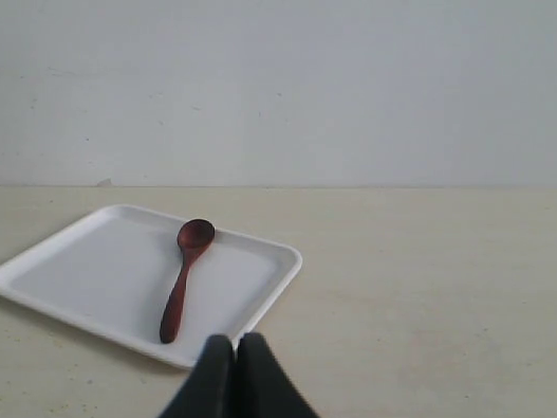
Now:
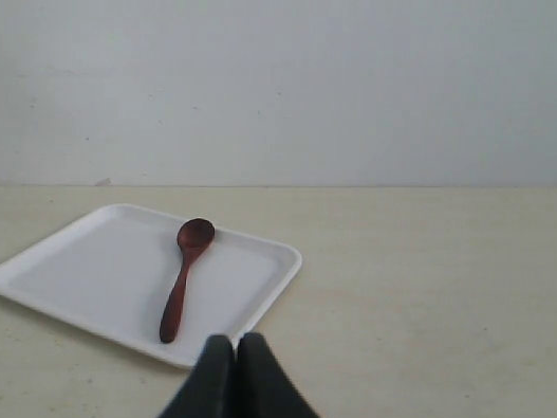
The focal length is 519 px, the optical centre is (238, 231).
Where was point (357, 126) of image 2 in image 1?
[357, 126]
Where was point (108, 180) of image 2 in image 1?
[108, 181]
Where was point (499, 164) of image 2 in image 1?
[499, 164]
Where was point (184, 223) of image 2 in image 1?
[184, 224]
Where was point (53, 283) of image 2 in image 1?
[53, 283]
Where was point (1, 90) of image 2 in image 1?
[1, 91]
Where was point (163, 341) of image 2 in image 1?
[163, 341]
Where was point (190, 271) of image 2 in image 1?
[190, 271]
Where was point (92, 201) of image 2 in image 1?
[92, 202]
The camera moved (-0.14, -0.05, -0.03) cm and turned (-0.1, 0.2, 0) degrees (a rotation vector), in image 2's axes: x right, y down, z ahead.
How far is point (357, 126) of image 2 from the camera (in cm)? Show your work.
Match in image 1: (357, 126)
Lens distortion: small
With the camera's turn undone = (357, 126) rotated by (0.1, -0.2, 0) degrees = (355, 125)
Disparity in x = 355 − 357 = -2 px, too small to triangulate
Estimated depth ≈ 64.0 cm
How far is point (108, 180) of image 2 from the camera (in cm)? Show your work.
Match in image 1: (108, 181)
Lens distortion: small
With the camera's turn undone = (108, 181) rotated by (0.1, -0.2, 0) degrees = (106, 180)
Disparity in x = 106 − 108 = -2 px, too small to triangulate
Estimated depth ≈ 69.7 cm
